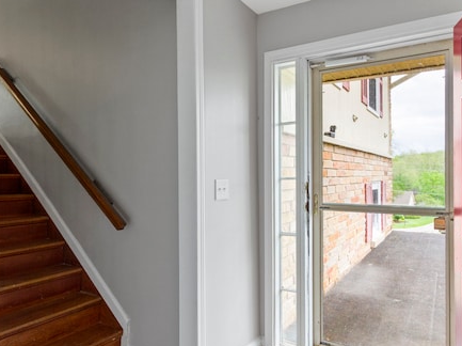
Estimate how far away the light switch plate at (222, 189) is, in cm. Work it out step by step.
Edges: (221, 179), (221, 200)
Actual size ≈ 12.6 cm
Size in the image = 200 - 179 = 21 px
Focal length ≈ 340 px
Depth = focal length × actual size / size in the image = 340 × 12.6 / 21 = 204.0 cm
